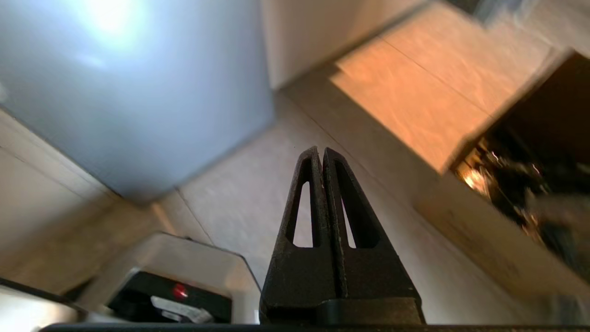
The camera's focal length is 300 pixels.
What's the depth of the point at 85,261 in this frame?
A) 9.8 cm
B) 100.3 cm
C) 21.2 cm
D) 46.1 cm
B
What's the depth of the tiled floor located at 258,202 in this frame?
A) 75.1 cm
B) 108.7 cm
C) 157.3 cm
B
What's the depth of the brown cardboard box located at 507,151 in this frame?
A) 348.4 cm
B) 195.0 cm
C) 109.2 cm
C
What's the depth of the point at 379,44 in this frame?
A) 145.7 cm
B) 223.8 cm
A
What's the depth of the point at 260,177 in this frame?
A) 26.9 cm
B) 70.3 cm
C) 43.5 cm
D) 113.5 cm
D
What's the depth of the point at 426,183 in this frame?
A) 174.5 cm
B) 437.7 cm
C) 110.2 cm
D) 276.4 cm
C
